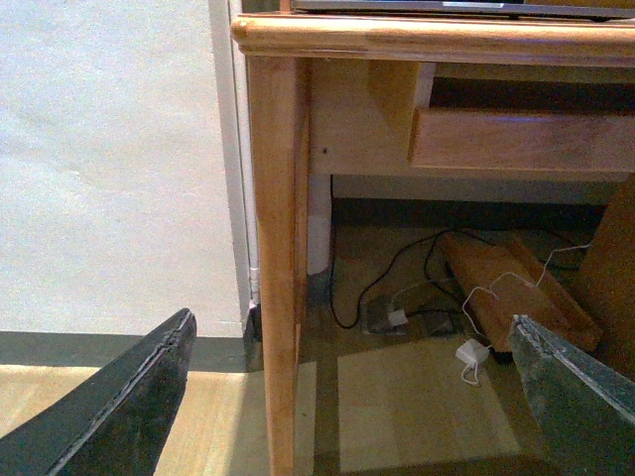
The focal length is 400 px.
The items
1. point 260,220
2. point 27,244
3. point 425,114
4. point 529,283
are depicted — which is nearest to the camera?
point 425,114

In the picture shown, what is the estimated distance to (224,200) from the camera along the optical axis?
701 mm

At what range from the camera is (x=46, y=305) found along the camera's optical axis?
2.708 feet

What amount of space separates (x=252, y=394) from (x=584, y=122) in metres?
0.80

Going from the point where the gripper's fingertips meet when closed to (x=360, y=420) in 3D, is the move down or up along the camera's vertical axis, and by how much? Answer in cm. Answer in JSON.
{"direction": "down", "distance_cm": 34.6}

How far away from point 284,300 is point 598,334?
2.829ft

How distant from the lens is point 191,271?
2.560 ft

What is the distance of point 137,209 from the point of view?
0.71m

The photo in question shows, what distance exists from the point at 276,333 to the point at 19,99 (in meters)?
0.55

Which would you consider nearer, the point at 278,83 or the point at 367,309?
the point at 278,83

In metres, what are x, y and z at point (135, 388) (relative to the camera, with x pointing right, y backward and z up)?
(-0.033, -0.072, -0.027)

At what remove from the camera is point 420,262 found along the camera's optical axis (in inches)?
53.01

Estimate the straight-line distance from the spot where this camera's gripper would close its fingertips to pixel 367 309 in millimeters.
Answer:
1042

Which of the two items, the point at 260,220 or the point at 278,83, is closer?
the point at 278,83

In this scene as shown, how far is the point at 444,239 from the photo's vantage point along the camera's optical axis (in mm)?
1410

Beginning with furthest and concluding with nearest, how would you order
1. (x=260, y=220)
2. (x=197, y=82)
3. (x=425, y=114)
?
(x=197, y=82), (x=260, y=220), (x=425, y=114)

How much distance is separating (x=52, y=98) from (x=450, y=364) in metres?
0.96

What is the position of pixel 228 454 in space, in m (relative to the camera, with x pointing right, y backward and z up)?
(-0.170, -0.756, -0.406)

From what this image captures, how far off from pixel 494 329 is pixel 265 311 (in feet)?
2.43

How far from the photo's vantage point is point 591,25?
291 mm

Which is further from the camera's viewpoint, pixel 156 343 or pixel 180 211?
pixel 180 211

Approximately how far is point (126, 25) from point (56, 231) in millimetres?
400

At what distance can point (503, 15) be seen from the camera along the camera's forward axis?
1.085 feet

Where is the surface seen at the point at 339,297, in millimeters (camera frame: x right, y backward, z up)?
(67, -1171, -157)

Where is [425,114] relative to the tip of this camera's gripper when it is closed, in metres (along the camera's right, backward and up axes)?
(0.075, -0.205, 0.122)

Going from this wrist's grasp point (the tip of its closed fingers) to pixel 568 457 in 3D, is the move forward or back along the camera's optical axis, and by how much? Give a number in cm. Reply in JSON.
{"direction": "back", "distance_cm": 2.0}

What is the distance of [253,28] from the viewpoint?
0.914ft
